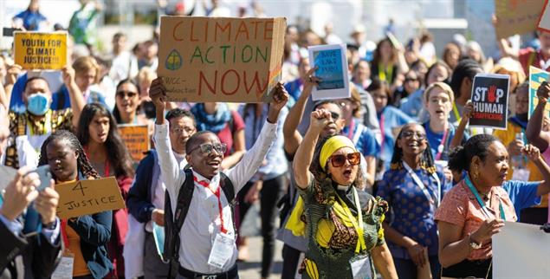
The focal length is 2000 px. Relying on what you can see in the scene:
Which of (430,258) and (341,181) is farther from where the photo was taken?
(430,258)

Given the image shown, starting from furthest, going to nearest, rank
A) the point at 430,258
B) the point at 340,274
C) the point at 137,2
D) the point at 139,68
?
the point at 137,2 → the point at 139,68 → the point at 430,258 → the point at 340,274

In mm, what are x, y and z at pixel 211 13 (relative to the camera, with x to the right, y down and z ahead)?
(-1036, -2065, 32736)

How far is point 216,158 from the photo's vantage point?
12182mm

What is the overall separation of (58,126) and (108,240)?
4437mm

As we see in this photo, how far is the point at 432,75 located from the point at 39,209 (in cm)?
1105

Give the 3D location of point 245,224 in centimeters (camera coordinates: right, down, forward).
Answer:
(-35, 101, 2364)

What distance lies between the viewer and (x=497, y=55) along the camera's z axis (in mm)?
28738

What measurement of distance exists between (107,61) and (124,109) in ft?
67.5

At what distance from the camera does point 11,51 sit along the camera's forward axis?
2123cm

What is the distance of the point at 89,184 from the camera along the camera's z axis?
11.8 m

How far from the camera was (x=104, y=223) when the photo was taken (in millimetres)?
12175

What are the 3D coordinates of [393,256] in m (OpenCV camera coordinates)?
(0.81, 0.79, 13.63)

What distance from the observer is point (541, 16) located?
14896 mm

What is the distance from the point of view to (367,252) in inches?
450

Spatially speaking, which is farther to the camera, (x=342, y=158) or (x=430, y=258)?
(x=430, y=258)

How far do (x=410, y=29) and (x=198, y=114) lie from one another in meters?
22.3

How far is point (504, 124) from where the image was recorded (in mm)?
15026

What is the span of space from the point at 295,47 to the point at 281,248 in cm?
868

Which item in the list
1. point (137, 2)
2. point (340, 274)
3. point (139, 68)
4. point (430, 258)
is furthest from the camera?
point (137, 2)

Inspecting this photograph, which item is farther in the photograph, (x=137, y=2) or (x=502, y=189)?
(x=137, y=2)

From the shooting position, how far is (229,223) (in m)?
12.2

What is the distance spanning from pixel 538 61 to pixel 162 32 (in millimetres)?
7974
